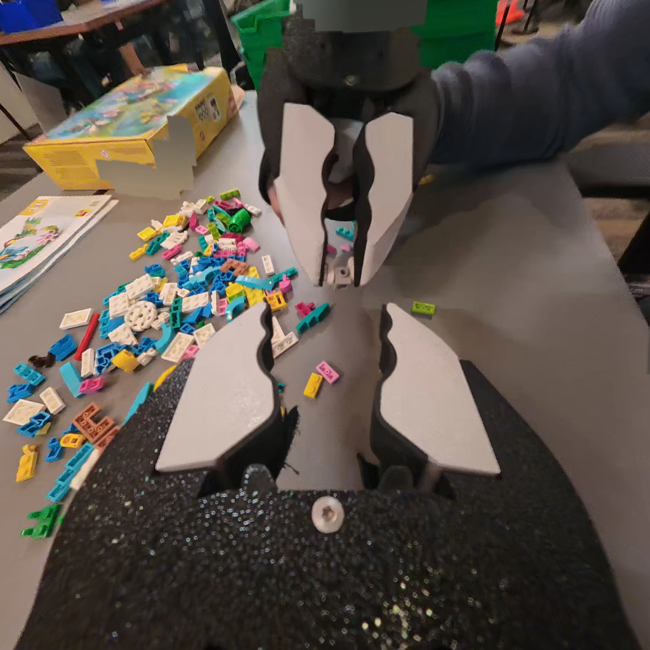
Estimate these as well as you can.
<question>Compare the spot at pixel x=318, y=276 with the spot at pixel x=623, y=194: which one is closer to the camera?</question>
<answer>the spot at pixel x=318, y=276</answer>
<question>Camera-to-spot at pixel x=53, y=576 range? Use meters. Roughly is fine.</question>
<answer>approx. 0.05 m</answer>
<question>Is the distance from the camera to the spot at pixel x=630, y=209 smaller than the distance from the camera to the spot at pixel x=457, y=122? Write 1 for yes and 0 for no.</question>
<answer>0</answer>
